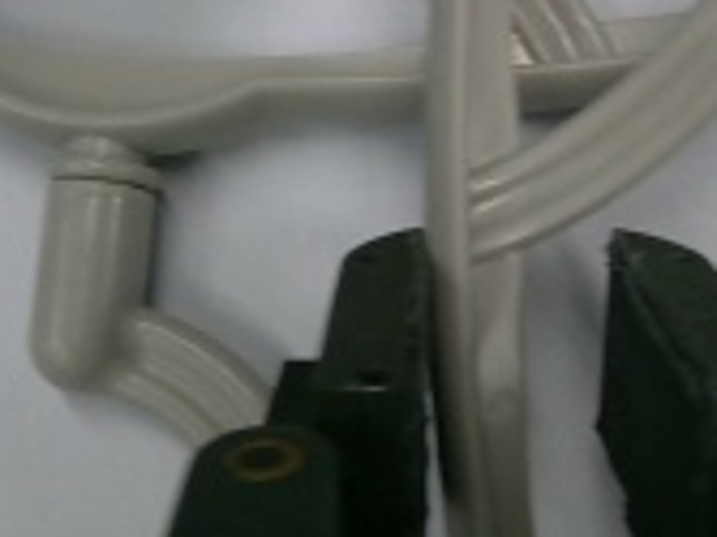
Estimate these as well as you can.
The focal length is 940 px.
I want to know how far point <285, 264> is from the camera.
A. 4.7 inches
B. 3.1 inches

A

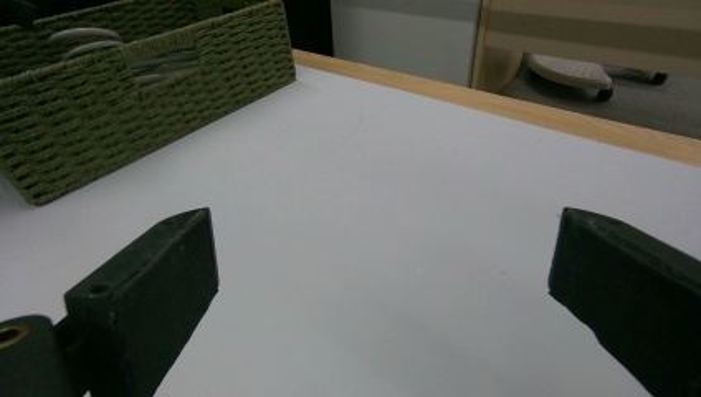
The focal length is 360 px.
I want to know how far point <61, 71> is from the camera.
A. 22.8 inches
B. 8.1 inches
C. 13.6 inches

C

